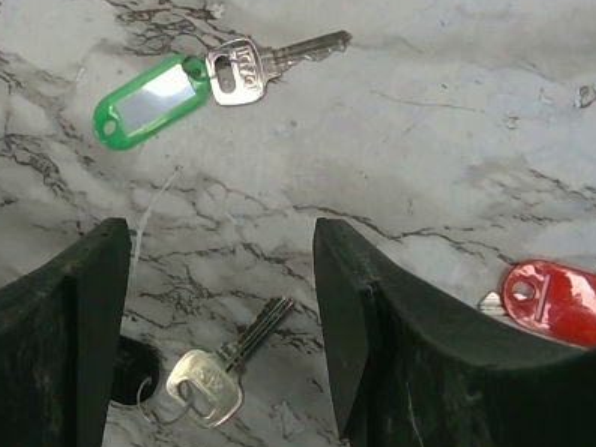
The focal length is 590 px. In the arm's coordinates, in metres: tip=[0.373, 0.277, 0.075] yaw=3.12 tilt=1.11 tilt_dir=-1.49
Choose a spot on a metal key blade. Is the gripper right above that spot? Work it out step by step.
Metal key blade: pixel (279, 308)
Spot straight below the gripper: (260, 246)
Gap right in the picture ≈ 0.006 m
Gap up in the picture ≈ -0.021 m
Picture right, in the arm's axes = (cos(yaw), sin(yaw)) = (cos(3.12), sin(3.12)) = (-1.000, 0.022)
Picture up, in the arm's axes = (-sin(yaw), cos(yaw)) = (-0.022, -1.000)
Move = gap right × picture right + gap up × picture up = 0.006 × (-1.000, 0.022) + (-0.021) × (-0.022, -1.000) = (-0.006, 0.021) m
Target = tip + move = (0.373, 0.277) + (-0.006, 0.021) = (0.367, 0.298) m
Length of the move = √((-0.006)² + 0.021²) = 0.022 m
Lined up (within 0.02 m)? 0.022 ≥ 0.02, so no
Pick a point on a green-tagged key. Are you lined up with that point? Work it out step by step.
Green-tagged key: pixel (170, 90)
Spot straight below the gripper: (260, 246)
Gap right in the picture ≈ -0.032 m
Gap up in the picture ≈ 0.057 m
Picture right, in the arm's axes = (cos(yaw), sin(yaw)) = (cos(3.12), sin(3.12)) = (-1.000, 0.022)
Picture up, in the arm's axes = (-sin(yaw), cos(yaw)) = (-0.022, -1.000)
Move = gap right × picture right + gap up × picture up = -0.032 × (-1.000, 0.022) + 0.057 × (-0.022, -1.000) = (0.031, -0.058) m
Target = tip + move = (0.373, 0.277) + (0.031, -0.058) = (0.404, 0.219) m
Length of the move = √(0.031² + (-0.058)²) = 0.066 m
Lined up (within 0.02 m)? 0.066 ≥ 0.02, so no
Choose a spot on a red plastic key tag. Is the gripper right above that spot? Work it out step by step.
Red plastic key tag: pixel (556, 300)
Spot straight below the gripper: (260, 246)
Gap right in the picture ≈ 0.092 m
Gap up in the picture ≈ -0.020 m
Picture right, in the arm's axes = (cos(yaw), sin(yaw)) = (cos(3.12), sin(3.12)) = (-1.000, 0.022)
Picture up, in the arm's axes = (-sin(yaw), cos(yaw)) = (-0.022, -1.000)
Move = gap right × picture right + gap up × picture up = 0.092 × (-1.000, 0.022) + (-0.020) × (-0.022, -1.000) = (-0.092, 0.022) m
Target = tip + move = (0.373, 0.277) + (-0.092, 0.022) = (0.281, 0.299) m
Length of the move = √((-0.092)² + 0.022²) = 0.095 m
Lined up (within 0.02 m)? 0.095 ≥ 0.02, so no
